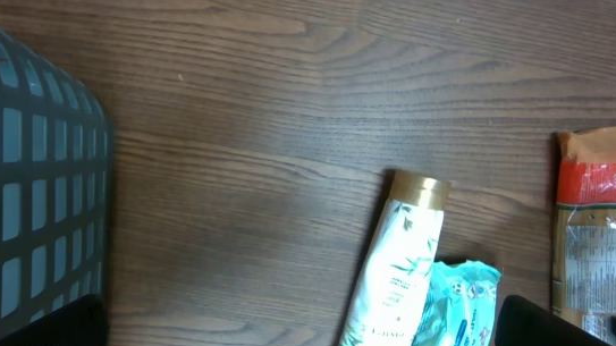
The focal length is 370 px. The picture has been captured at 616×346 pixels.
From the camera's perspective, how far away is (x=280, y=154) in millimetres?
339

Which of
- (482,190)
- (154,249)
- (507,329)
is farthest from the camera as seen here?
(482,190)

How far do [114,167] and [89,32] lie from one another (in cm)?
12.0

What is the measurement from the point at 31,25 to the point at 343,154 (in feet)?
0.97

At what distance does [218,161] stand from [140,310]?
158mm

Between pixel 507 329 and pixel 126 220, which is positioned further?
pixel 126 220

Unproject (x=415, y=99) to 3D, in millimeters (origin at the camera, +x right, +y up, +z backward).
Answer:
(100, 68, -348)

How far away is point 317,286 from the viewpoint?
1.141ft

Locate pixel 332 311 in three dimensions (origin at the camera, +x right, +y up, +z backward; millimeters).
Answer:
(24, -133, -350)

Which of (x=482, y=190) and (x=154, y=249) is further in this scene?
(x=482, y=190)

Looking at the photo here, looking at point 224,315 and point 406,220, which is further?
point 224,315

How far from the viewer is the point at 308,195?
34.3 cm

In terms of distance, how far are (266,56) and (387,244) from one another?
19.8 cm

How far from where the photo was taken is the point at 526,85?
358mm

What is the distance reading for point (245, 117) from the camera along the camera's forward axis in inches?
13.16

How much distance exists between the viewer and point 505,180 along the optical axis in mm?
360

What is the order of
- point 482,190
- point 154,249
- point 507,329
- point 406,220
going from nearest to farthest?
point 507,329, point 406,220, point 154,249, point 482,190

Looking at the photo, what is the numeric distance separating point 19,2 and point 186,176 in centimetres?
20.5

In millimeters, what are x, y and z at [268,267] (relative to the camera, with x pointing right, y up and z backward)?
(-38, -89, -343)

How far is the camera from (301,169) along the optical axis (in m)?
0.34

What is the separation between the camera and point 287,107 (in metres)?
0.34

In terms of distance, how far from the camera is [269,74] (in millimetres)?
335

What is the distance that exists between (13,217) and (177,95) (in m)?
0.18
